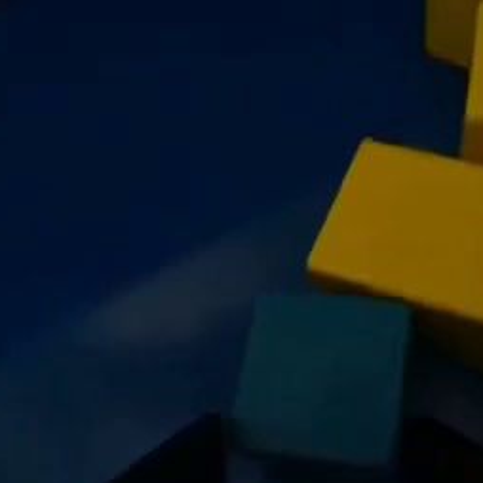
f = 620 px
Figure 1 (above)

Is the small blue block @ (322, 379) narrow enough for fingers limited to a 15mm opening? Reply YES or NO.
NO
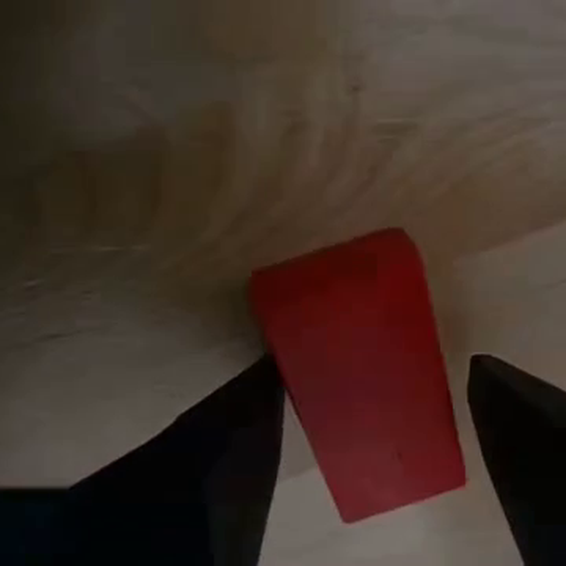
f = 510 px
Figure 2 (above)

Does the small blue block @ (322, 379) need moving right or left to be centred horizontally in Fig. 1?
Left
